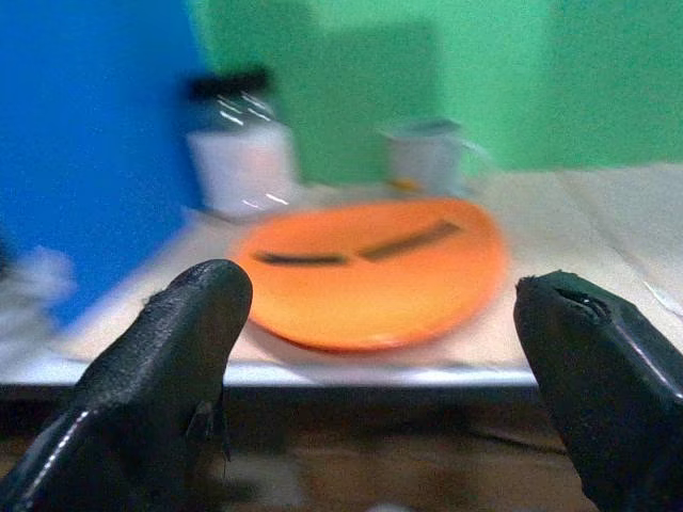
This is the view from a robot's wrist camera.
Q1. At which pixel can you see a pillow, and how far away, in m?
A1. This image doesn't seem to have a pillow in it.

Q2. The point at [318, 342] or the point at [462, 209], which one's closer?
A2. The point at [318, 342], I think.

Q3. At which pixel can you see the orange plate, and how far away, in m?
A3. [374, 278], 0.346 m

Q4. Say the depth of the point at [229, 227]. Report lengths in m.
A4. About 0.489 m.

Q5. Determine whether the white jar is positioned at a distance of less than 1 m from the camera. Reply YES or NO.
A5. YES

